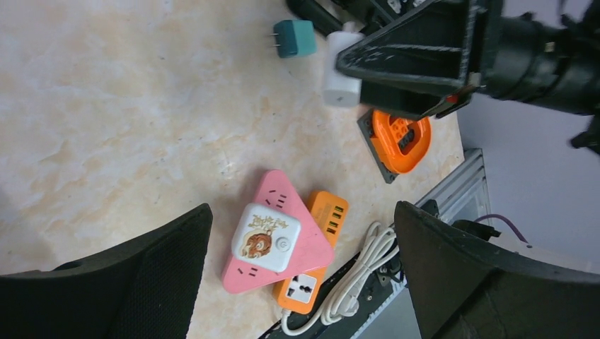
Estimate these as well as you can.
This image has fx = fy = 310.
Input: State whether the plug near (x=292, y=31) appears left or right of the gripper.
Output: left
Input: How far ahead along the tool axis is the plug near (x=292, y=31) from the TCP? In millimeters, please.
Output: approx. 284 mm
